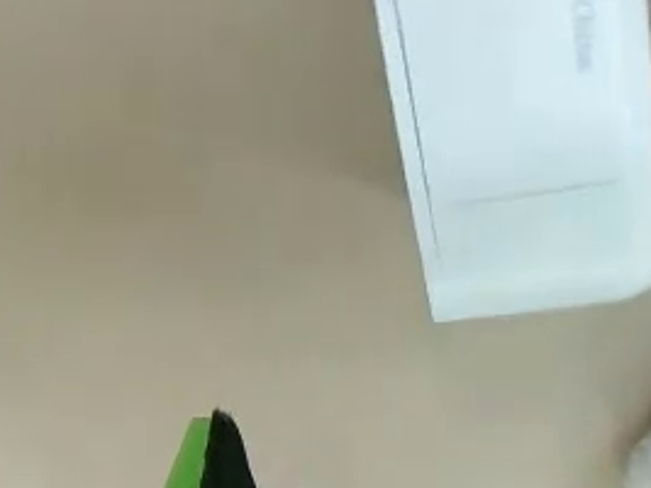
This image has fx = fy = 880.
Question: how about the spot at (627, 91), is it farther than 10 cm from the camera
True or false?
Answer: true

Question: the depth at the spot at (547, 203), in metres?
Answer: 0.157 m

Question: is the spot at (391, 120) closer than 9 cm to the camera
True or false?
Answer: false

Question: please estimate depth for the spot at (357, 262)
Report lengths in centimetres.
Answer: 24.4 cm

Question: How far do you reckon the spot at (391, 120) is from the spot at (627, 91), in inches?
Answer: 3.4 in

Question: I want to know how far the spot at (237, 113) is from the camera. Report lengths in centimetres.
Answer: 22.5 cm

